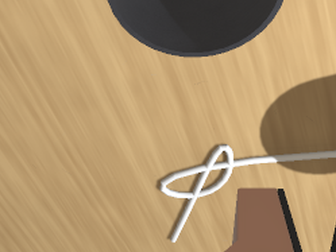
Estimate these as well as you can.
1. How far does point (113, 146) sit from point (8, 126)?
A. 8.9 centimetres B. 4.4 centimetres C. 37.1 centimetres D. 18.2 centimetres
A
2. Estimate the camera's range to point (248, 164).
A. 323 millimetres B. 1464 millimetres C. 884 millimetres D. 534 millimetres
D
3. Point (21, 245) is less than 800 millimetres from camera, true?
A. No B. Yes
B
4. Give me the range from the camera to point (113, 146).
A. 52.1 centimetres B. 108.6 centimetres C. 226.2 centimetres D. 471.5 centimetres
A
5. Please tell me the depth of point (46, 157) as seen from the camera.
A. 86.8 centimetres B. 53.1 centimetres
B
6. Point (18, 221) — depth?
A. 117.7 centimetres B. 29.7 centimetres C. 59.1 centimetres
C
